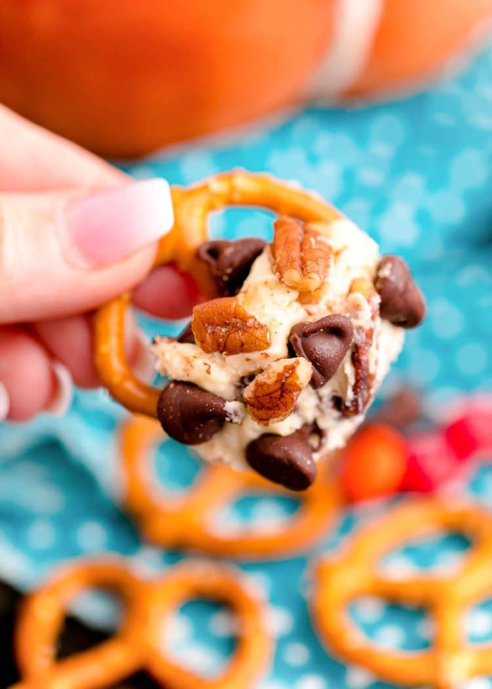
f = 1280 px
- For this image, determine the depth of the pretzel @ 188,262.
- 178 millimeters
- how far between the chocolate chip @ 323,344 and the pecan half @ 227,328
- 12 millimeters
